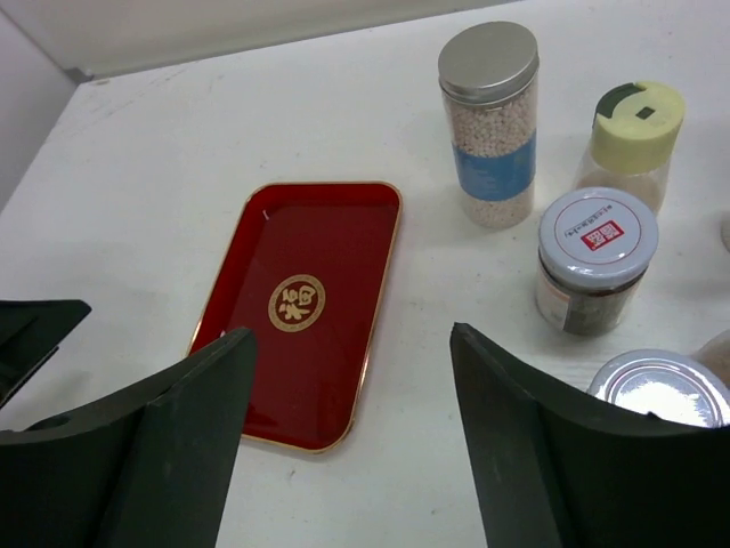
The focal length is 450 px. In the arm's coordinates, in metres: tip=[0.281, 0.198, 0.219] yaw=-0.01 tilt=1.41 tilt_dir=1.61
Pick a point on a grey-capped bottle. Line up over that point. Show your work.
Grey-capped bottle: pixel (491, 127)
Spot straight below the gripper: (452, 443)
Gap right in the picture ≈ 0.062 m
Gap up in the picture ≈ 0.162 m
Picture right, in the arm's axes = (cos(yaw), sin(yaw)) = (cos(-0.01), sin(-0.01)) = (1.000, -0.010)
Picture up, in the arm's axes = (-sin(yaw), cos(yaw)) = (0.010, 1.000)
Move = gap right × picture right + gap up × picture up = 0.062 × (1.000, -0.010) + 0.162 × (0.010, 1.000) = (0.064, 0.161) m
Goal = tip + move = (0.281, 0.198) + (0.064, 0.161) = (0.345, 0.359) m
Distance to move = √(0.064² + 0.161²) = 0.173 m
Lined up already (within 0.02 m)? 0.173 ≥ 0.02, so no
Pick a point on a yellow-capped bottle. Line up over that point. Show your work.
Yellow-capped bottle: pixel (635, 137)
Spot straight below the gripper: (452, 443)
Gap right in the picture ≈ 0.141 m
Gap up in the picture ≈ 0.139 m
Picture right, in the arm's axes = (cos(yaw), sin(yaw)) = (cos(-0.01), sin(-0.01)) = (1.000, -0.010)
Picture up, in the arm's axes = (-sin(yaw), cos(yaw)) = (0.010, 1.000)
Move = gap right × picture right + gap up × picture up = 0.141 × (1.000, -0.010) + 0.139 × (0.010, 1.000) = (0.142, 0.138) m
Goal = tip + move = (0.281, 0.198) + (0.142, 0.138) = (0.423, 0.336) m
Distance to move = √(0.142² + 0.138²) = 0.198 m
Lined up already (within 0.02 m)? 0.198 ≥ 0.02, so no
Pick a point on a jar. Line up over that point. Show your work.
Jar: pixel (595, 257)
Spot straight below the gripper: (452, 443)
Gap right in the picture ≈ 0.103 m
Gap up in the picture ≈ 0.074 m
Picture right, in the arm's axes = (cos(yaw), sin(yaw)) = (cos(-0.01), sin(-0.01)) = (1.000, -0.010)
Picture up, in the arm's axes = (-sin(yaw), cos(yaw)) = (0.010, 1.000)
Move = gap right × picture right + gap up × picture up = 0.103 × (1.000, -0.010) + 0.074 × (0.010, 1.000) = (0.104, 0.073) m
Goal = tip + move = (0.281, 0.198) + (0.104, 0.073) = (0.385, 0.271) m
Distance to move = √(0.104² + 0.073²) = 0.127 m
Lined up already (within 0.02 m)? 0.127 ≥ 0.02, so no
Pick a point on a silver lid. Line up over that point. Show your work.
Silver lid: pixel (662, 389)
Spot straight below the gripper: (452, 443)
Gap right in the picture ≈ 0.115 m
Gap up in the picture ≈ 0.000 m
Picture right, in the arm's axes = (cos(yaw), sin(yaw)) = (cos(-0.01), sin(-0.01)) = (1.000, -0.010)
Picture up, in the arm's axes = (-sin(yaw), cos(yaw)) = (0.010, 1.000)
Move = gap right × picture right + gap up × picture up = 0.115 × (1.000, -0.010) + 0.000 × (0.010, 1.000) = (0.115, -0.001) m
Goal = tip + move = (0.281, 0.198) + (0.115, -0.001) = (0.396, 0.197) m
Distance to move = √(0.115² + (-0.001)²) = 0.115 m
Lined up already (within 0.02 m)? 0.115 ≥ 0.02, so no
